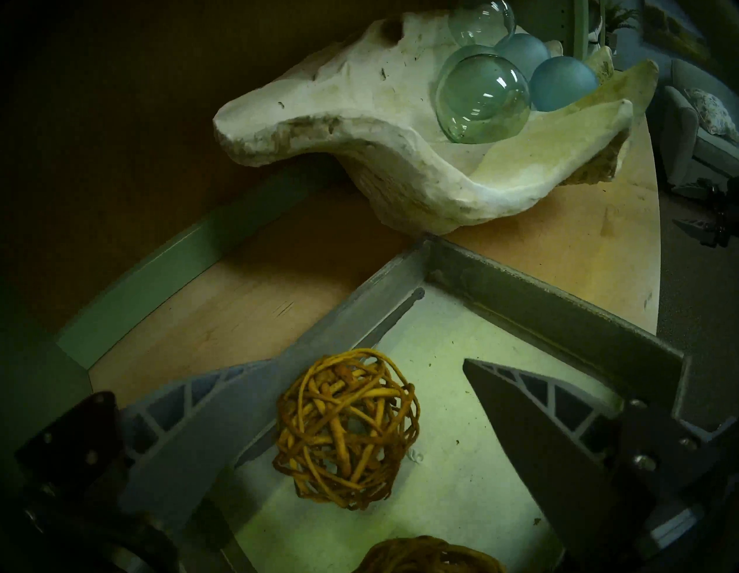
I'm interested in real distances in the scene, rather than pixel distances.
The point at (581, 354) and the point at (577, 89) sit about 31 centimeters from each other.
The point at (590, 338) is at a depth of 17 centimeters.
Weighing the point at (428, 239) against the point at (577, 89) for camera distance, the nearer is the point at (428, 239).
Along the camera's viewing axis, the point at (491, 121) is 28 centimeters out.
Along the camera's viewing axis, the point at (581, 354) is 19 centimeters out.
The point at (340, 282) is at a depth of 29 centimeters.
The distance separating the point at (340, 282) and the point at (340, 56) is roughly 25 centimeters.
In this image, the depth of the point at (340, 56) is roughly 28 centimeters.
